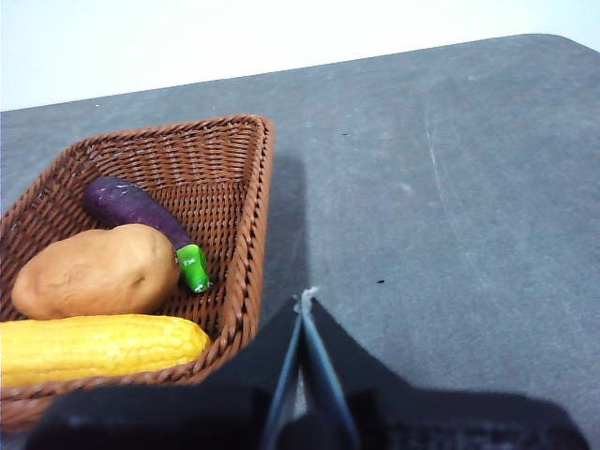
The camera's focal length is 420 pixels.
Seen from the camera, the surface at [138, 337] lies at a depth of 22 cm.
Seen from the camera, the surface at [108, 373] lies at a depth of 21 cm.
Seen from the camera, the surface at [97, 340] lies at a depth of 21 cm.
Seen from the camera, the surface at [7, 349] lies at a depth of 21 cm.
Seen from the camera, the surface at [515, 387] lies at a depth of 22 cm.
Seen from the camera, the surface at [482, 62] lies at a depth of 61 cm.
